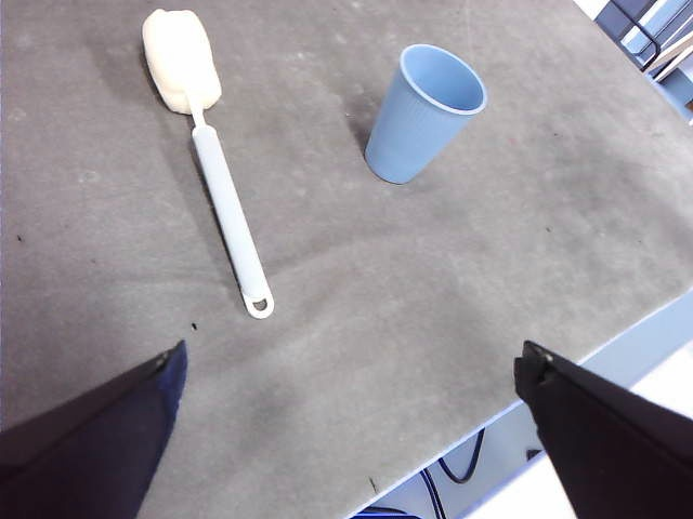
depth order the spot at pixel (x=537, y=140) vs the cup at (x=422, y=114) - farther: The spot at pixel (x=537, y=140).
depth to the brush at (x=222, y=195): 0.369m.
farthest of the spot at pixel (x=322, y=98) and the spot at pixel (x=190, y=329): The spot at pixel (x=322, y=98).
